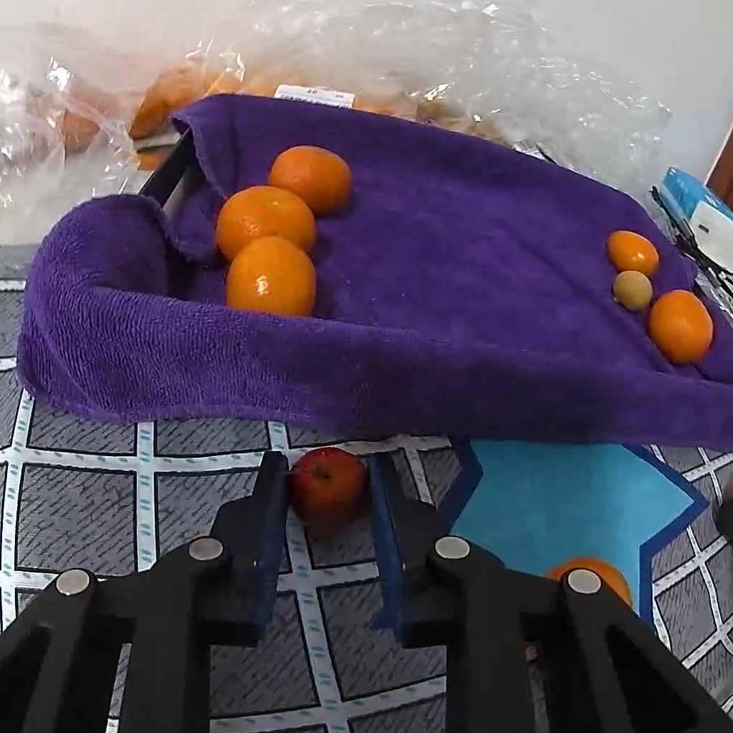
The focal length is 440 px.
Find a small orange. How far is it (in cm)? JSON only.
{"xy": [252, 213], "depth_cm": 16.1}
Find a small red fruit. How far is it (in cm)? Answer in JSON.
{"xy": [327, 481], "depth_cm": 11.0}
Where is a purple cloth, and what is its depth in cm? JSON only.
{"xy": [466, 313], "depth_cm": 18.5}
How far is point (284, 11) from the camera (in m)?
0.259
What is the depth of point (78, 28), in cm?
27.2
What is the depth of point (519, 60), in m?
0.306
